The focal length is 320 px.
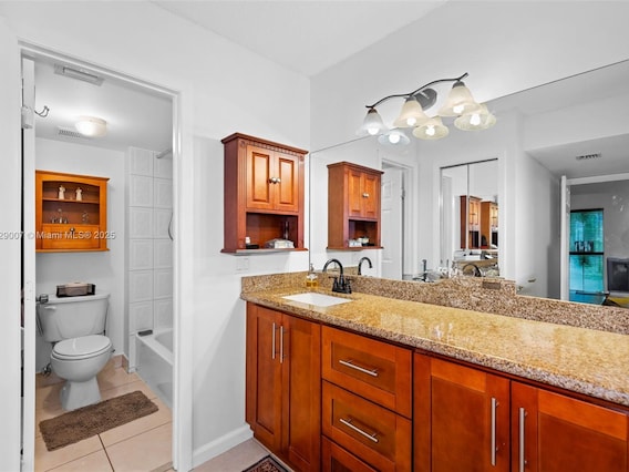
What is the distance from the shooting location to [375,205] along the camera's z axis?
2.23 m

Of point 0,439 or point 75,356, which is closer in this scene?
point 0,439

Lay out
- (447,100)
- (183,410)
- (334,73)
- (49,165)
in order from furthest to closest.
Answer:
(49,165)
(334,73)
(183,410)
(447,100)

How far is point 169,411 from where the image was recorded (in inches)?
102

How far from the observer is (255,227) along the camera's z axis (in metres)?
2.32

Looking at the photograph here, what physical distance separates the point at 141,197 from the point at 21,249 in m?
2.24

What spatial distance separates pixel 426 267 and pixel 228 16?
1.87m

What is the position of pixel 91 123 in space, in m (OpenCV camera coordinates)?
(-1.88, -0.95, 2.82)

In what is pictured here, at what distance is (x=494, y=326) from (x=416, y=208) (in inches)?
33.5

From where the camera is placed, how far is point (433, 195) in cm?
189

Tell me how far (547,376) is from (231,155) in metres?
1.87

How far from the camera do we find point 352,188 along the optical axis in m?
2.36

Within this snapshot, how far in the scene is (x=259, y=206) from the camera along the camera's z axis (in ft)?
6.88

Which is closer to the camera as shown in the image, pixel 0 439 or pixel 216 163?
pixel 0 439

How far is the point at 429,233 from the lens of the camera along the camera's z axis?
1.92 metres

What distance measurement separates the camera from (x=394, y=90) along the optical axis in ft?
6.63

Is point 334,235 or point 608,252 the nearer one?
point 608,252

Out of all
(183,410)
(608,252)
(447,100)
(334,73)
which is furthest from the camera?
(334,73)

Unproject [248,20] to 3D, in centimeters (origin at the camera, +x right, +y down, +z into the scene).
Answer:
(-39, -127, 194)

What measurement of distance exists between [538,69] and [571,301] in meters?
1.06

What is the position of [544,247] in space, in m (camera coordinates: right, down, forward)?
(1.07, 0.05, 1.46)

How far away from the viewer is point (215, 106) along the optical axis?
6.86ft

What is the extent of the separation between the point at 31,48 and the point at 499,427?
7.84ft
